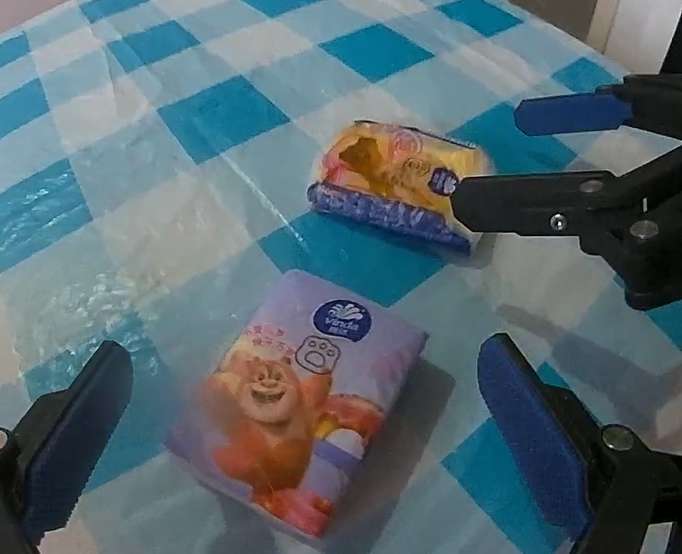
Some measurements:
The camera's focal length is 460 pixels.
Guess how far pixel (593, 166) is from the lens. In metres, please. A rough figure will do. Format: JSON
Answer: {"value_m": 0.22}
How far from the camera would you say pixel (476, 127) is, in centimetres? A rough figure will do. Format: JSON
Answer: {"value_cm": 23}
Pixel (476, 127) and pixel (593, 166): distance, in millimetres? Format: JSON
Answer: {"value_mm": 70}
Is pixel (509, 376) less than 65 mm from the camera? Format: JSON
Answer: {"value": false}
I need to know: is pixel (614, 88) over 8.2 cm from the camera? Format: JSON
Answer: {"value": true}
